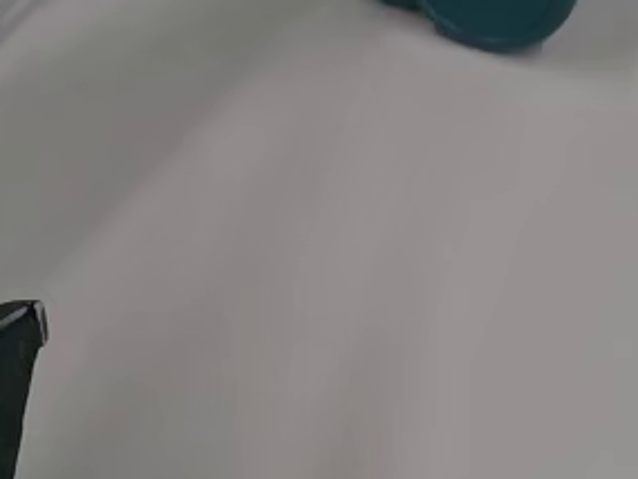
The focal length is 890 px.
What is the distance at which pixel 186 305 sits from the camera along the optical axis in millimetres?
281

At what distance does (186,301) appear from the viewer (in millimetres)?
282

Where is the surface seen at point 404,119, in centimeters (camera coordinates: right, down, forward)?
(3.3, -4.6, 34.1)

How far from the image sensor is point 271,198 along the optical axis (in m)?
0.314

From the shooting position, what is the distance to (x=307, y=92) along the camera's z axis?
0.352 metres

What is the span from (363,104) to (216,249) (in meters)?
0.091

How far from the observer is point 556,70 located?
35.8 cm

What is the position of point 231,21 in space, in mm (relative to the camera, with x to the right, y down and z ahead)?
(-38, -94, 383)

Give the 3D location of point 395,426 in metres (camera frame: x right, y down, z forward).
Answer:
(0.022, 0.053, 0.252)

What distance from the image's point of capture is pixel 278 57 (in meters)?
0.367

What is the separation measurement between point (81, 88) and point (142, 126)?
0.037 meters

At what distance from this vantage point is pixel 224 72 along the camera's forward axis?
0.362 metres

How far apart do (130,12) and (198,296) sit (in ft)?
0.539

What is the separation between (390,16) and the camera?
38.1 centimetres

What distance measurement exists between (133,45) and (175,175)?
82 millimetres

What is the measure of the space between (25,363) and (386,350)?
181 millimetres

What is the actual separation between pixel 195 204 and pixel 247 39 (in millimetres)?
97

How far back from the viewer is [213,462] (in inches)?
9.64
